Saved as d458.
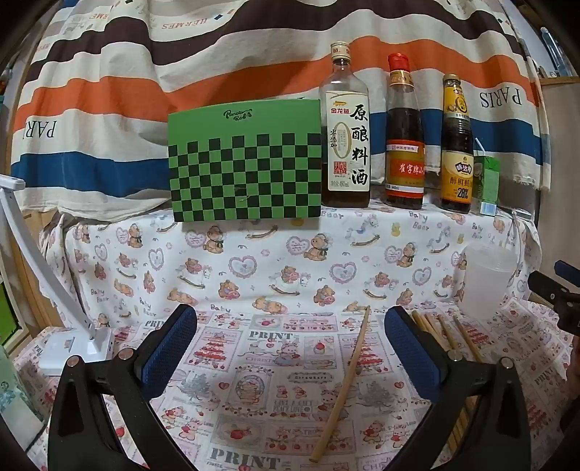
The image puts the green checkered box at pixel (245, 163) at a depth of 22.3 centimetres.
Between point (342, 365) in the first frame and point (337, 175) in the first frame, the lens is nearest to point (342, 365) in the first frame.
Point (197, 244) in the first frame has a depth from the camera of 27.4 centimetres.
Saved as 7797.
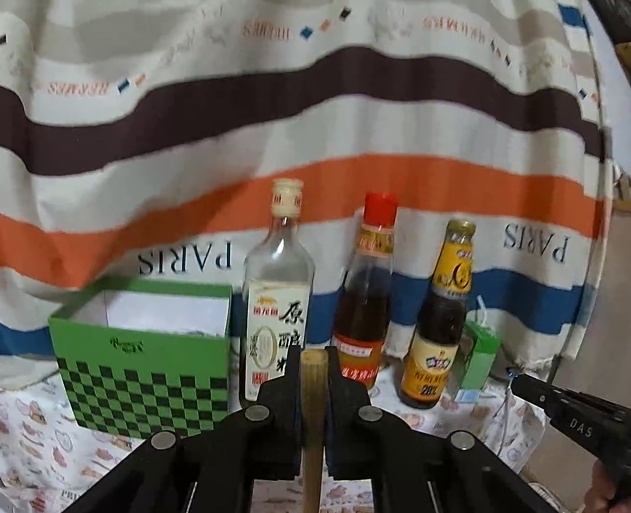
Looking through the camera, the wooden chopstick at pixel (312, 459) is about 8.3 centimetres away.
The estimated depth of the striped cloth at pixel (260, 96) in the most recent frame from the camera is 29.8 centimetres.
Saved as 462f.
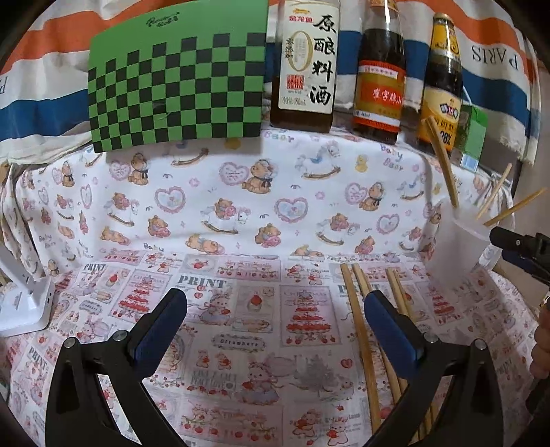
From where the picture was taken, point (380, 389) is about 11.8 centimetres away.
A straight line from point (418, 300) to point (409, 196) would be 13.1 centimetres long.
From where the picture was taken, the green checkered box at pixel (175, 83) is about 12.7 centimetres away.
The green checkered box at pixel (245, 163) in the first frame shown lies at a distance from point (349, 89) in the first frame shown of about 17.9 centimetres.
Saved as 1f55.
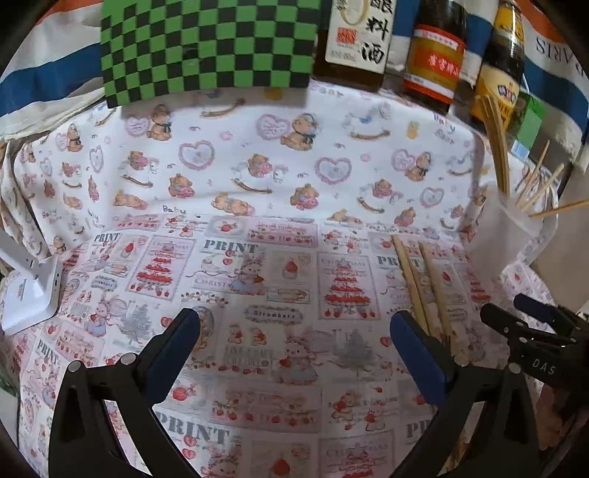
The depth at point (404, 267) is 21.7 centimetres.
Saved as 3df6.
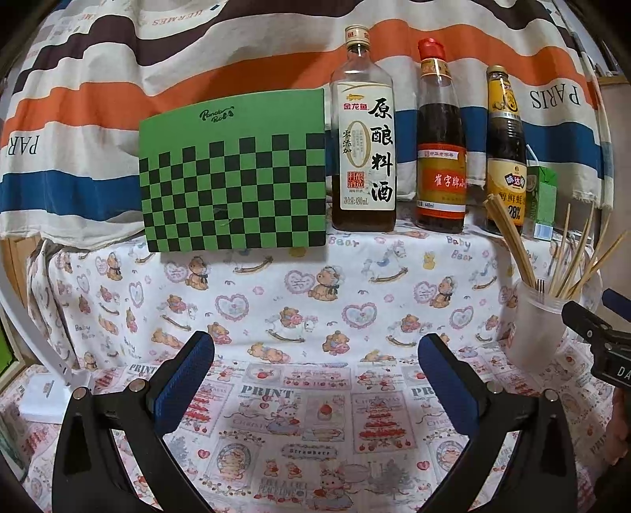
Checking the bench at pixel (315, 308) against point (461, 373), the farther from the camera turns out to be the bench at pixel (315, 308).
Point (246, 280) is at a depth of 23.1 centimetres.
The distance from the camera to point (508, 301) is 24.6 centimetres.
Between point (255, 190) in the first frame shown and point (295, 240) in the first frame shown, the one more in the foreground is point (255, 190) in the first frame shown.
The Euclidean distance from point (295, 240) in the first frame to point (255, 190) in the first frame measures 8.1 centimetres.
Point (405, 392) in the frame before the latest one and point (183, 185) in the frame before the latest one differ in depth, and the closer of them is point (405, 392) in the frame before the latest one.
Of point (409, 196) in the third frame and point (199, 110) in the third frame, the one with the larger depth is point (409, 196) in the third frame.
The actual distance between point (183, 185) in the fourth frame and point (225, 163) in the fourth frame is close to 5.3 centimetres.
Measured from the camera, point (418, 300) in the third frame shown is 19.9 centimetres away.
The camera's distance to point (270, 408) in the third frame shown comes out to 11.1 centimetres.
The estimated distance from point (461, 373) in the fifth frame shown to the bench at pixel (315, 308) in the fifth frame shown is 18.2 centimetres.
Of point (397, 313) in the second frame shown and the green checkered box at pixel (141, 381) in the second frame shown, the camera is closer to the green checkered box at pixel (141, 381) in the second frame shown.
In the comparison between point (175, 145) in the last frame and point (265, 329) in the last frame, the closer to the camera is point (175, 145) in the last frame.
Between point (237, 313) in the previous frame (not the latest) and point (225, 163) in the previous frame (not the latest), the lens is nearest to point (237, 313) in the previous frame (not the latest).
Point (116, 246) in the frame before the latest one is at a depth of 20.0 centimetres.
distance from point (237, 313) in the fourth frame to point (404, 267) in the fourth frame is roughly 17.0 centimetres
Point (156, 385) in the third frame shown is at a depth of 11.2 centimetres.
